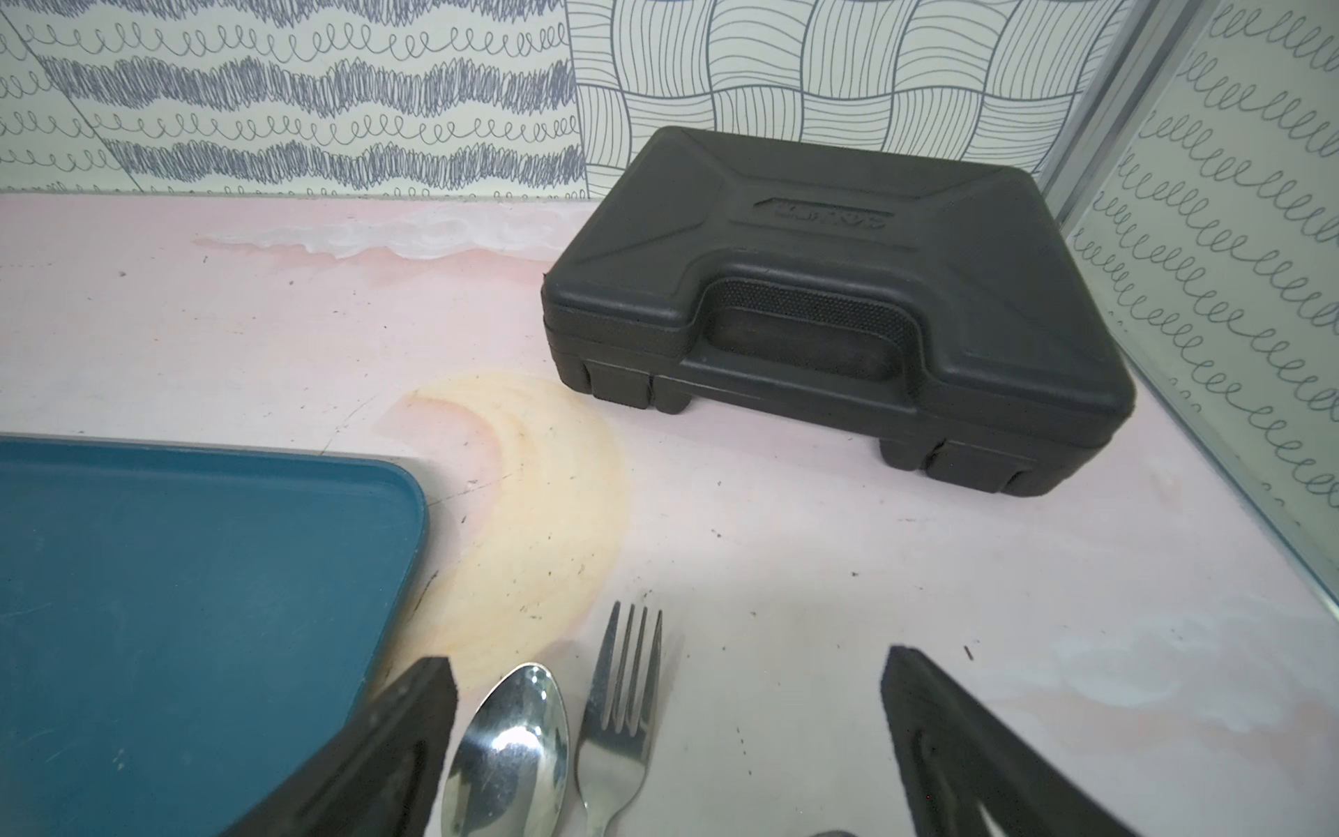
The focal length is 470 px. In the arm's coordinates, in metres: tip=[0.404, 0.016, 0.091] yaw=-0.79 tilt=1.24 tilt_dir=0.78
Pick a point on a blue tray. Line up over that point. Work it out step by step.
Blue tray: pixel (217, 581)
Spot straight below the gripper: (664, 758)
Error right in the picture ≈ -0.173 m
Error up in the picture ≈ 0.052 m
Picture right, in the arm's axes = (cos(yaw), sin(yaw)) = (cos(-0.79), sin(-0.79)) = (0.704, -0.710)
Picture up, in the arm's axes = (-sin(yaw), cos(yaw)) = (0.710, 0.704)
Move = error right × picture right + error up × picture up = -0.173 × (0.704, -0.710) + 0.052 × (0.710, 0.704) = (-0.085, 0.159) m
Target = tip + move = (0.404, 0.016) + (-0.085, 0.159) = (0.319, 0.175) m
Distance to move = √((-0.085)² + 0.159²) = 0.180 m
Lined up before the move (within 0.02 m)? 0.180 ≥ 0.02, so no
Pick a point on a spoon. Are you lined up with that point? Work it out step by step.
Spoon: pixel (506, 746)
Spot straight below the gripper: (664, 758)
Error right in the picture ≈ -0.045 m
Error up in the picture ≈ 0.000 m
Picture right, in the arm's axes = (cos(yaw), sin(yaw)) = (cos(-0.79), sin(-0.79)) = (0.704, -0.710)
Picture up, in the arm's axes = (-sin(yaw), cos(yaw)) = (0.710, 0.704)
Move = error right × picture right + error up × picture up = -0.045 × (0.704, -0.710) + 0.000 × (0.710, 0.704) = (-0.032, 0.032) m
Target = tip + move = (0.404, 0.016) + (-0.032, 0.032) = (0.372, 0.048) m
Distance to move = √((-0.032)² + 0.032²) = 0.045 m
Lined up (within 0.02 m)? 0.045 ≥ 0.02, so no
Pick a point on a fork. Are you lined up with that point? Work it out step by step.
Fork: pixel (622, 696)
Spot straight below the gripper: (664, 758)
Error right in the picture ≈ -0.014 m
Error up in the picture ≈ 0.016 m
Picture right, in the arm's axes = (cos(yaw), sin(yaw)) = (cos(-0.79), sin(-0.79)) = (0.704, -0.710)
Picture up, in the arm's axes = (-sin(yaw), cos(yaw)) = (0.710, 0.704)
Move = error right × picture right + error up × picture up = -0.014 × (0.704, -0.710) + 0.016 × (0.710, 0.704) = (0.002, 0.021) m
Target = tip + move = (0.404, 0.016) + (0.002, 0.021) = (0.406, 0.037) m
Distance to move = √(0.002² + 0.021²) = 0.021 m
Lined up (within 0.02 m)? 0.021 ≥ 0.02, so no
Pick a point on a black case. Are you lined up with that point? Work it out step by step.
Black case: pixel (835, 291)
Spot straight below the gripper: (664, 758)
Error right in the picture ≈ 0.076 m
Error up in the picture ≈ 0.152 m
Picture right, in the arm's axes = (cos(yaw), sin(yaw)) = (cos(-0.79), sin(-0.79)) = (0.704, -0.710)
Picture up, in the arm's axes = (-sin(yaw), cos(yaw)) = (0.710, 0.704)
Move = error right × picture right + error up × picture up = 0.076 × (0.704, -0.710) + 0.152 × (0.710, 0.704) = (0.161, 0.053) m
Target = tip + move = (0.404, 0.016) + (0.161, 0.053) = (0.565, 0.069) m
Distance to move = √(0.161² + 0.053²) = 0.169 m
Lined up (within 0.02 m)? 0.169 ≥ 0.02, so no
